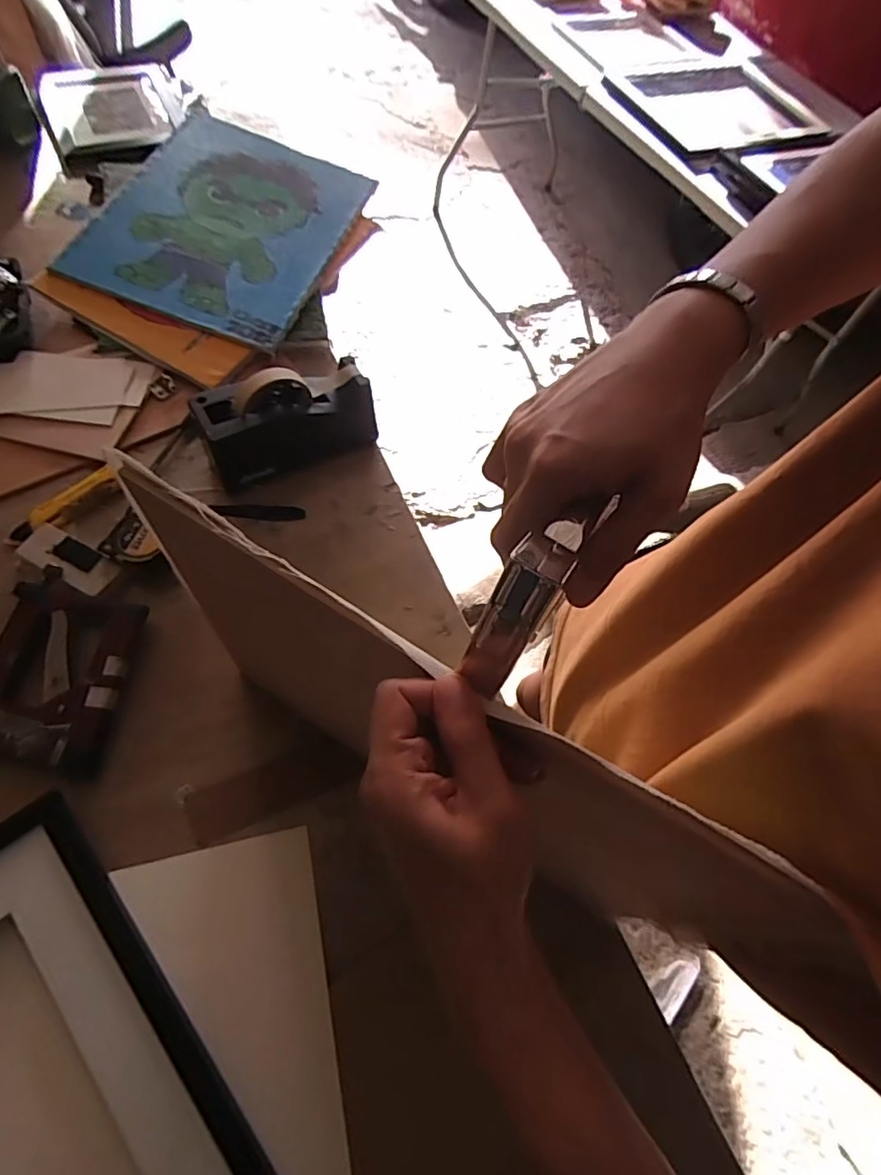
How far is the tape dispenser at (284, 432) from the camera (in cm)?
65.7
